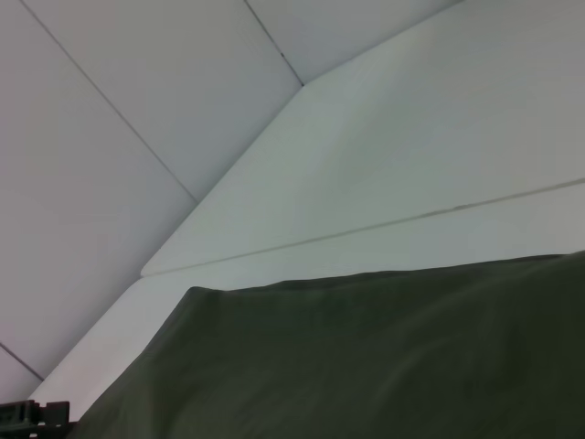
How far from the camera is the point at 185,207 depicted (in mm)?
1012

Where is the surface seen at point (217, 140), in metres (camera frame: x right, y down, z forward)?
(-0.158, -0.157, 1.080)

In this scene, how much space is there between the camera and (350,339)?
1.327 feet

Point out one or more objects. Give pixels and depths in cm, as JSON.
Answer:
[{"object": "shirt", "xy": [366, 358], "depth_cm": 37.6}]

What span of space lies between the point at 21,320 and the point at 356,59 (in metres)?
0.77

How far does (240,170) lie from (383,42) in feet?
1.23

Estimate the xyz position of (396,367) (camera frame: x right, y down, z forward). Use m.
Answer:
(0.062, 0.092, 0.348)

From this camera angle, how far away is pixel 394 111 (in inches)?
29.36

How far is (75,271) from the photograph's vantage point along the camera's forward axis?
0.86 metres

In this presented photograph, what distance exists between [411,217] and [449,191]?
39mm

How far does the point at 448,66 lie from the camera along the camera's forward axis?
0.75 meters

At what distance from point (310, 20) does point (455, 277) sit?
86.3 centimetres

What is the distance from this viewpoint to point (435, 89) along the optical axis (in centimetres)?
71.4

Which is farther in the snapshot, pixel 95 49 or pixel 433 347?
pixel 95 49

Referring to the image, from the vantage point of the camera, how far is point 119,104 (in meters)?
0.95

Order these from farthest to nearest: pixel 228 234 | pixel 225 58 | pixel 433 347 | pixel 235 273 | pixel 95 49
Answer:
pixel 225 58 > pixel 95 49 > pixel 228 234 > pixel 235 273 > pixel 433 347

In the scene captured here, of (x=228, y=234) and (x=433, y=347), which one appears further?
(x=228, y=234)

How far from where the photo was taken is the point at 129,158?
37.37 inches
